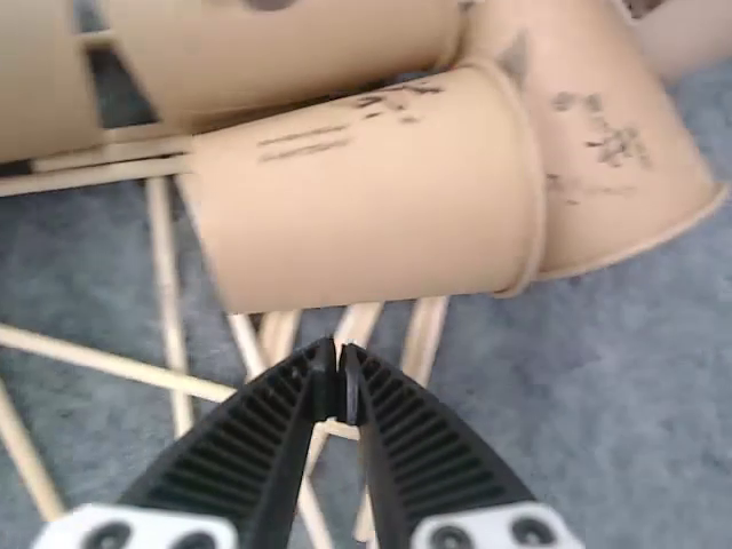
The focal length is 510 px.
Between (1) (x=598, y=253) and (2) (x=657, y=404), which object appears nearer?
(1) (x=598, y=253)

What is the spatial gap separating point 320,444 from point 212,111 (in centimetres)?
11.7

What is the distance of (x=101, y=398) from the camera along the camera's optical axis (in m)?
0.169

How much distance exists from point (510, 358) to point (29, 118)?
0.602 ft

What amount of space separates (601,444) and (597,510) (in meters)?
0.028

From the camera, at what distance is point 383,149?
13.1 centimetres

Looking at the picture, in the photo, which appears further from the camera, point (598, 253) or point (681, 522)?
point (681, 522)

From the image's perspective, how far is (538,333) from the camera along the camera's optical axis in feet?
0.719

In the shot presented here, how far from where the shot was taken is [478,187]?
13.3 centimetres

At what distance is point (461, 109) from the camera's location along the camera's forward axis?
13.6cm

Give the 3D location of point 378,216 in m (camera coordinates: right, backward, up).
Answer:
(0.000, -0.132, 0.015)

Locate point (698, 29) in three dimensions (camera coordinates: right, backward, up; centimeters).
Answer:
(10.2, -16.4, 7.8)

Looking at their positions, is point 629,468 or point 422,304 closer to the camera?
point 422,304

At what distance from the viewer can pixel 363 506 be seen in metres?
0.189

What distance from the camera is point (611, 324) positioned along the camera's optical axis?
0.756 feet

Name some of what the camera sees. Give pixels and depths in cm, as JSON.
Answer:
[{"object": "chopsticks", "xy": [172, 299], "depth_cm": 17.5}]

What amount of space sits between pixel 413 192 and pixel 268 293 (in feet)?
0.156

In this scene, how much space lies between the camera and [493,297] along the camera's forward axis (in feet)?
0.700
